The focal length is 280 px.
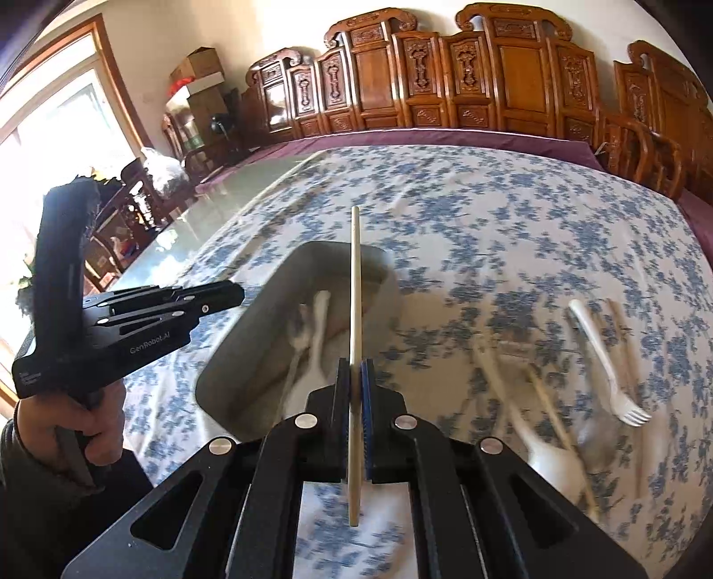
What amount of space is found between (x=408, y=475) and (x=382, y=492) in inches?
5.41

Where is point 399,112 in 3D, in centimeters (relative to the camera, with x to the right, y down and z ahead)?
(21.6, -91.3, 108.7)

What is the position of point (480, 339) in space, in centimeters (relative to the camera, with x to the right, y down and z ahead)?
(11.5, 3.5, 23.0)

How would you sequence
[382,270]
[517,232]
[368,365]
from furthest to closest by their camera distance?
[517,232], [382,270], [368,365]

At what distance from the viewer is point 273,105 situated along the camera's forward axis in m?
1.41

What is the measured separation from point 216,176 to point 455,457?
174.2 centimetres

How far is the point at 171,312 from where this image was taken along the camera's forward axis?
136mm

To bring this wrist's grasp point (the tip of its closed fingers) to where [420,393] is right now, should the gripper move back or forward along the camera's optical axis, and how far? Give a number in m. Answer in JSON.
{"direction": "forward", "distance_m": 0.085}

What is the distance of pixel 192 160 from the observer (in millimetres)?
1377

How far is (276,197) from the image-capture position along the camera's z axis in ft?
1.86

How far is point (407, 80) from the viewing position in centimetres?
96.0

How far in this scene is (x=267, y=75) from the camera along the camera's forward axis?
1265 millimetres

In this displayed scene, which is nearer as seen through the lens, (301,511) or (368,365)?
(368,365)

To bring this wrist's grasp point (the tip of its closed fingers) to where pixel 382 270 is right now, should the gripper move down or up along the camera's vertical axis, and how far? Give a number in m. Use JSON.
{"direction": "up", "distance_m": 0.067}

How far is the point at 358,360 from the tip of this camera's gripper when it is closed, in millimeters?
11

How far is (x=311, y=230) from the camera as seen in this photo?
1.392 ft

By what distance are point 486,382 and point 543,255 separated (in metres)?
0.18

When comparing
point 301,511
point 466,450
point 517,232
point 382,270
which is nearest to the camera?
point 466,450

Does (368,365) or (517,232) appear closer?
(368,365)

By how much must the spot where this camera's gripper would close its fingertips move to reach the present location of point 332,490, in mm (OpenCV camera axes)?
(-19, 110, 46)

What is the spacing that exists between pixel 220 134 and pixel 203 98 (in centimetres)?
35.3

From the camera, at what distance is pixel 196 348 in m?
0.31

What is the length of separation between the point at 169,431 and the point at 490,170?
0.65 m

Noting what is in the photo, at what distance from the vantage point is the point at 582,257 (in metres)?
0.25

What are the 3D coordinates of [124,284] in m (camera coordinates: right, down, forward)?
(-0.635, -0.044, 0.557)

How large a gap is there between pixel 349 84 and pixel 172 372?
1.49 metres

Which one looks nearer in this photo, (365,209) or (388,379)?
(388,379)
